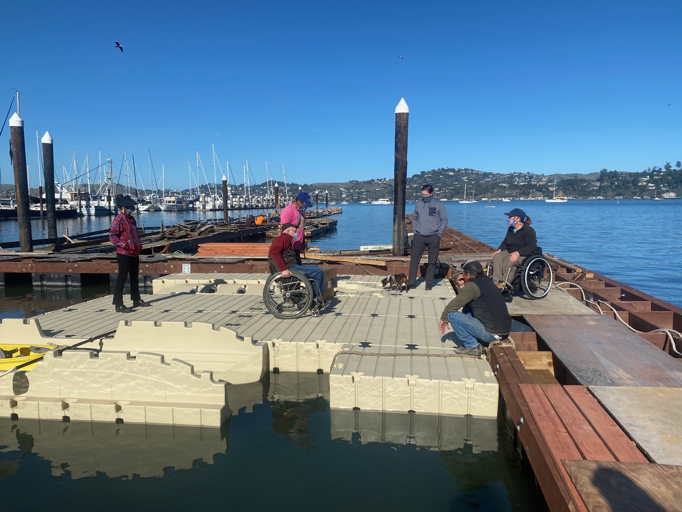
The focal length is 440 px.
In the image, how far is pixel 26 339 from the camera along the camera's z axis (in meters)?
5.78

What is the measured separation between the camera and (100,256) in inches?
528

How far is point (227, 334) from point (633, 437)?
417 centimetres

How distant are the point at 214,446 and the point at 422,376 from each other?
2108 millimetres

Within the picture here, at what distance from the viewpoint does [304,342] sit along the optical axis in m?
5.59

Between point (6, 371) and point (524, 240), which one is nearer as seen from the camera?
point (6, 371)

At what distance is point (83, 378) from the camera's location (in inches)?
183

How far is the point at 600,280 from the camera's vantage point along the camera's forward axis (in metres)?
8.85

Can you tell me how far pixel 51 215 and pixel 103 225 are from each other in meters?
40.7

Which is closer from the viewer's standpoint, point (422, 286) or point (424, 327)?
point (424, 327)

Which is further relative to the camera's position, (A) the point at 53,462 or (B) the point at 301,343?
(B) the point at 301,343

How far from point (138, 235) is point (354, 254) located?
7.67 meters

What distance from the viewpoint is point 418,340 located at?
18.6 ft

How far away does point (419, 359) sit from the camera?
495 cm

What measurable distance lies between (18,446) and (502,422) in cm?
467

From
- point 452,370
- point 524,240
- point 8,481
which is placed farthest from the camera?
point 524,240

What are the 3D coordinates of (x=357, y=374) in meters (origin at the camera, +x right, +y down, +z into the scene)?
(0.17, 1.19, 4.49)

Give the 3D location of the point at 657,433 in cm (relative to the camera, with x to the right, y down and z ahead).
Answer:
(213, 120, 300)

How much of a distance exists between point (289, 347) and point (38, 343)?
3.27 meters

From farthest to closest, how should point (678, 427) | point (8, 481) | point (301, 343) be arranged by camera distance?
point (301, 343), point (8, 481), point (678, 427)

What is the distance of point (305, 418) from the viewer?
4.70 meters

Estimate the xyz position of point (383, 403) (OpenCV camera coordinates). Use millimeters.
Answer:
(426, 1487, 4486)

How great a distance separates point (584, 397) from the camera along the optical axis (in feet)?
11.8
